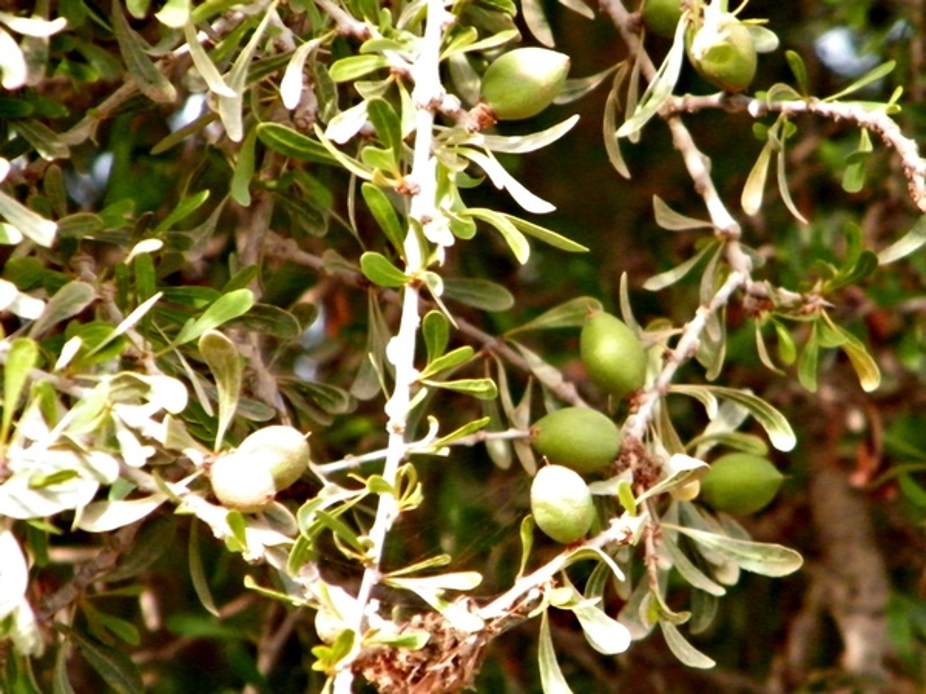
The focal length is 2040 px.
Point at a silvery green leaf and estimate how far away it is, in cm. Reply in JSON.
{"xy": [527, 139], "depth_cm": 55.7}
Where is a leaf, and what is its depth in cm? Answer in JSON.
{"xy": [747, 552], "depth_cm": 58.0}
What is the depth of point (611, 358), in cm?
59.3
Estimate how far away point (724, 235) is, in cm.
61.7
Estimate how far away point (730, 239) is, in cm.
61.8
